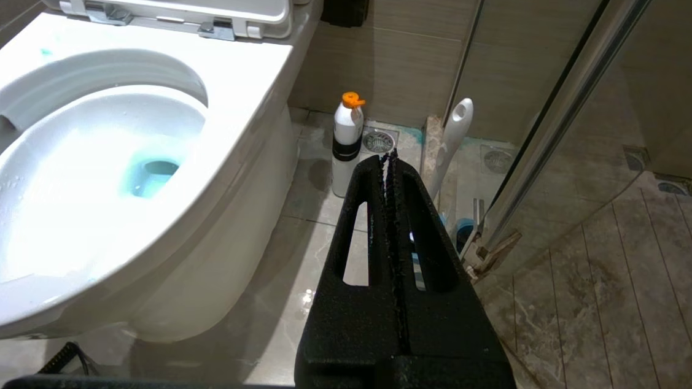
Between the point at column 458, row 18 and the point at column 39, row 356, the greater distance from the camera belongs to the point at column 458, row 18.
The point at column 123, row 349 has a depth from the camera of 69.8 cm.
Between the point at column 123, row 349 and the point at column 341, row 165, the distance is 52.7 cm.
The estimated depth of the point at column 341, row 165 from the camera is 83.3 cm.
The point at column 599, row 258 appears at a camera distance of 84.5 cm.
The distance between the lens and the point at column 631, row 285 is 81.3 cm.
